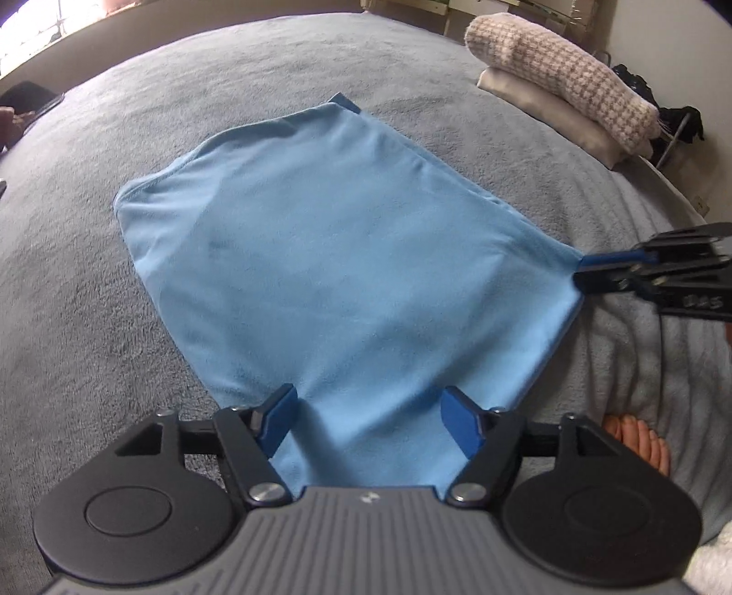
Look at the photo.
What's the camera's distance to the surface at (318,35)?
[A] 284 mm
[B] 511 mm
B
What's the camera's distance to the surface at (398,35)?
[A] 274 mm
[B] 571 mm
B
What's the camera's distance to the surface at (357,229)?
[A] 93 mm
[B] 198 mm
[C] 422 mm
B
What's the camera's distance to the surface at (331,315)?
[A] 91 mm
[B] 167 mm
B
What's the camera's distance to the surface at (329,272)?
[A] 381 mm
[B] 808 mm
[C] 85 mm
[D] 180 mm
D
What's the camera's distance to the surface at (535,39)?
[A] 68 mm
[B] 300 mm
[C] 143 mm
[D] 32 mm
B
